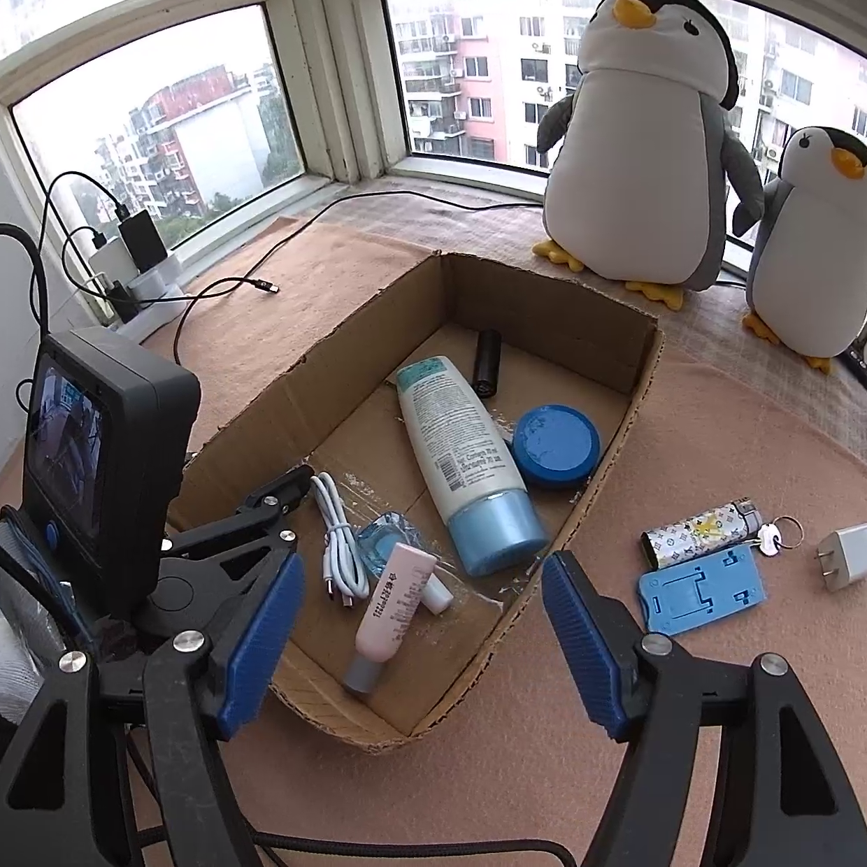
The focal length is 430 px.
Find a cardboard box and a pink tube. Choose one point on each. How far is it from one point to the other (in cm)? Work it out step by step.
Cardboard box: pixel (577, 347), depth: about 27.0 cm
Pink tube: pixel (393, 603), depth: about 17.6 cm
Offset in the image plane: about 17.5 cm
Depth offset = 27.0 - 17.6 = 9.4 cm
Straight-line distance = sqrt(offset in the image plane^2 + depth offset^2) = sqrt(17.5^2 + 9.4^2) = 19.9 cm
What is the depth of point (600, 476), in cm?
16.9
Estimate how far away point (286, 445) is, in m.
0.254
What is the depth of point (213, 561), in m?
0.157
